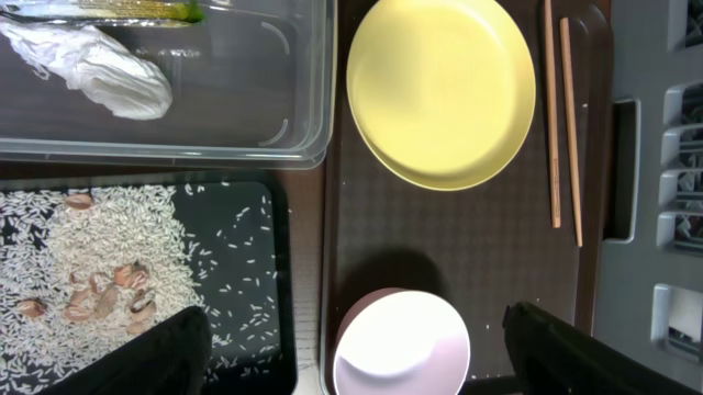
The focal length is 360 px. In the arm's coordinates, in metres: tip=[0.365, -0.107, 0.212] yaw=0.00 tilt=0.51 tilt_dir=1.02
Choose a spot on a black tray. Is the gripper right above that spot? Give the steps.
Black tray: at (223, 199)
Spot straight below the gripper: (281, 229)
Gap right in the image ~ -0.047 m
Gap up in the image ~ 0.026 m
Image right, in the arm's axes = (cos(yaw), sin(yaw)) = (cos(0.00), sin(0.00)) = (1.000, 0.000)
Image up, in the arm's axes = (-sin(yaw), cos(yaw)) = (0.000, 1.000)
Move = gap right * image right + gap up * image up = -0.047 * (1.000, 0.000) + 0.026 * (0.000, 1.000) = (-0.047, 0.026) m
Goal = tip + move = (0.365, -0.107) + (-0.047, 0.026) = (0.318, -0.081) m
Length of the move = sqrt((-0.047)**2 + 0.026**2) = 0.054 m
Lined up (within 0.02 m)? 0.054 >= 0.02, so no
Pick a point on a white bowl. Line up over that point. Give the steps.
White bowl: at (403, 347)
Spot straight below the gripper: (281, 229)
Gap right in the image ~ 0.112 m
Gap up in the image ~ -0.112 m
Image right, in the arm's axes = (cos(yaw), sin(yaw)) = (cos(0.00), sin(0.00)) = (1.000, 0.000)
Image up, in the arm's axes = (-sin(yaw), cos(yaw)) = (0.000, 1.000)
Move = gap right * image right + gap up * image up = 0.112 * (1.000, 0.000) + (-0.112) * (0.000, 1.000) = (0.112, -0.112) m
Goal = tip + move = (0.365, -0.107) + (0.112, -0.112) = (0.477, -0.219) m
Length of the move = sqrt(0.112**2 + (-0.112)**2) = 0.158 m
Lined up to begin with (within 0.02 m)? 0.158 >= 0.02, so no
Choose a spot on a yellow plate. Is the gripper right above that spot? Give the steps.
Yellow plate: at (441, 71)
Spot straight below the gripper: (281, 229)
Gap right in the image ~ 0.145 m
Gap up in the image ~ 0.146 m
Image right, in the arm's axes = (cos(yaw), sin(yaw)) = (cos(0.00), sin(0.00)) = (1.000, 0.000)
Image up, in the arm's axes = (-sin(yaw), cos(yaw)) = (0.000, 1.000)
Move = gap right * image right + gap up * image up = 0.145 * (1.000, 0.000) + 0.146 * (0.000, 1.000) = (0.145, 0.146) m
Goal = tip + move = (0.365, -0.107) + (0.145, 0.146) = (0.510, 0.039) m
Length of the move = sqrt(0.145**2 + 0.146**2) = 0.206 m
Lined up (within 0.02 m)? 0.206 >= 0.02, so no
